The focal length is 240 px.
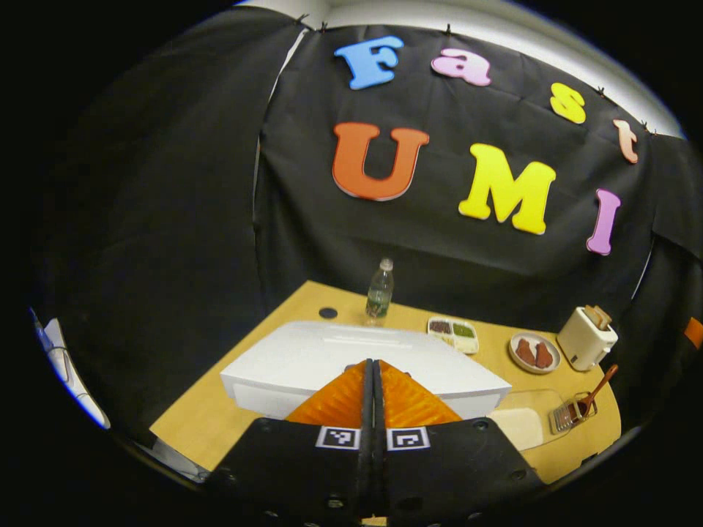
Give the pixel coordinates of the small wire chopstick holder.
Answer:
[568,416]

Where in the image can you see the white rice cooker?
(324,355)

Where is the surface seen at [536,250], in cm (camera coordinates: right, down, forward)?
(64.1, -5.4, 62.8)

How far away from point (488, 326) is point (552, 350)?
0.775ft

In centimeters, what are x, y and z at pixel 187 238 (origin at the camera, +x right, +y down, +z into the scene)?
(-49.7, -8.3, 57.2)

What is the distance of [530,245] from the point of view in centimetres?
62.9

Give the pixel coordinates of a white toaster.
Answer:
(586,338)

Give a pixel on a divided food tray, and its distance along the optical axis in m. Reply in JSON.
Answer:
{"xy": [454, 334], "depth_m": 0.546}

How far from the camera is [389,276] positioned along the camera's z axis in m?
0.512

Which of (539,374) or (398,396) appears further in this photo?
(539,374)

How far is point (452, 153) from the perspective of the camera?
0.606 m

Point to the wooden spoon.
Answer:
(600,386)

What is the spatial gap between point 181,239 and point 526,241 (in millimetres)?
1105

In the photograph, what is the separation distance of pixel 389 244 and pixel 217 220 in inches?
22.41

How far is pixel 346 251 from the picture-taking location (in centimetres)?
76.9

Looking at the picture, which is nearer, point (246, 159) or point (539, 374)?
point (539, 374)

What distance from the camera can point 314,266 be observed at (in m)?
0.816

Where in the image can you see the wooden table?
[222, 417]

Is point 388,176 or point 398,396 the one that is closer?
point 398,396

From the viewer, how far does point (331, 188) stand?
721 mm

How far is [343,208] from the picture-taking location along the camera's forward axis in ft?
2.407

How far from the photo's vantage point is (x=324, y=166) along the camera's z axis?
2.301 ft

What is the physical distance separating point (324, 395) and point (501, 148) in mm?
835
